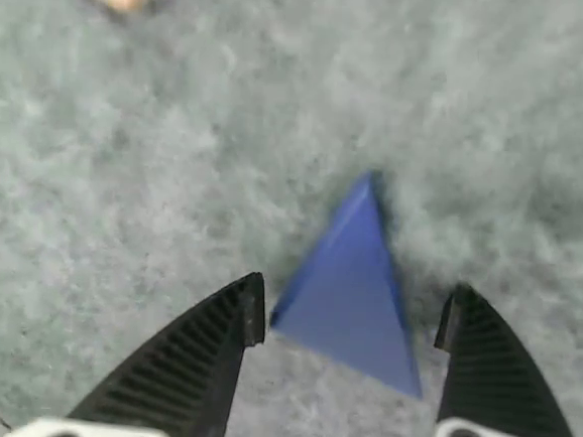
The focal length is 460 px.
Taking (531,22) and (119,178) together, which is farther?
(119,178)

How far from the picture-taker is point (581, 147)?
103mm

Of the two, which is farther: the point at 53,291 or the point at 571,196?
the point at 53,291

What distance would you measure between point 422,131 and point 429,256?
34mm

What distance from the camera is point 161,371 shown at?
90 mm

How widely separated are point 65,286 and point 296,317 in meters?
0.068

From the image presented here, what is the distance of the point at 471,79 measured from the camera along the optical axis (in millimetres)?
98

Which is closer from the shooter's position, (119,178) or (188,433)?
(188,433)

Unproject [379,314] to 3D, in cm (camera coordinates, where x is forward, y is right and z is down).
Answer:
(12.5, 2.4, 2.6)

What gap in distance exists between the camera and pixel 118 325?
0.140m

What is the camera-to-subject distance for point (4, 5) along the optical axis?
95 millimetres

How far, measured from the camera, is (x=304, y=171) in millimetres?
110

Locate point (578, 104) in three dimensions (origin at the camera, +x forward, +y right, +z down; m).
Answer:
(0.099, 0.061, -0.024)

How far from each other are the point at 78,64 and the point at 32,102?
0.016 meters

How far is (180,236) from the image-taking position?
0.400ft

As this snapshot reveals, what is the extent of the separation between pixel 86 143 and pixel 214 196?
0.033 m

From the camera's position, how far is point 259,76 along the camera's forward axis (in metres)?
0.100

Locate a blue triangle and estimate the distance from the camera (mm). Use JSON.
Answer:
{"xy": [346, 270], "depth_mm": 120}
